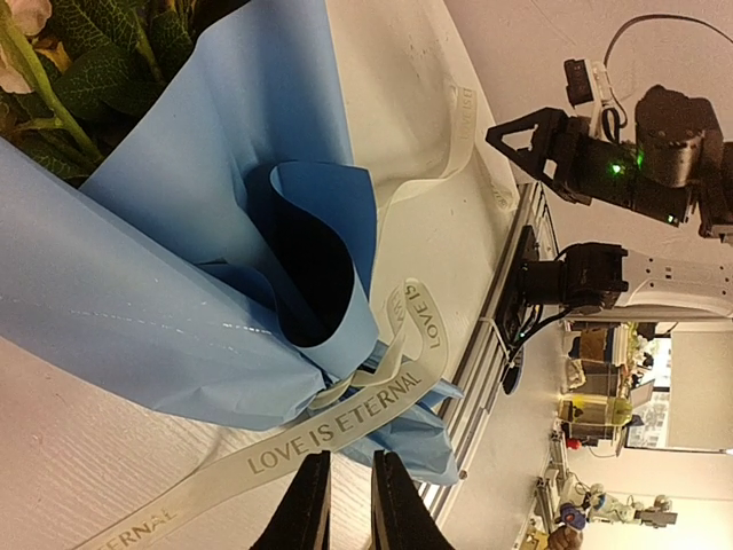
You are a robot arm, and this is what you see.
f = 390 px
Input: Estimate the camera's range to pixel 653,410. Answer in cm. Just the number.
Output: 356.4
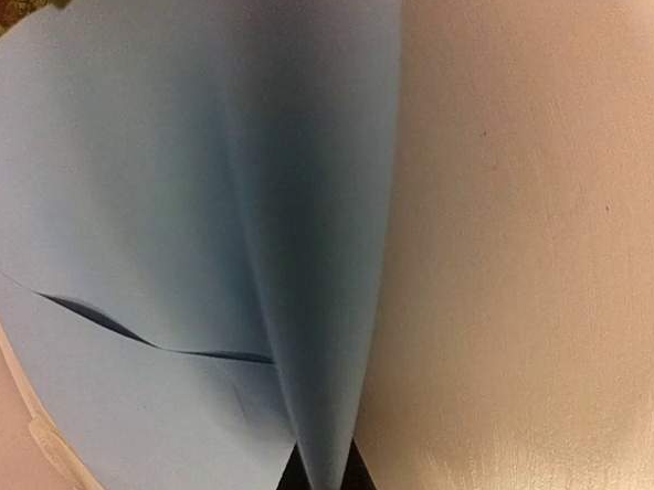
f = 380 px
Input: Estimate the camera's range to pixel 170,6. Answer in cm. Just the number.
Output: 8.4
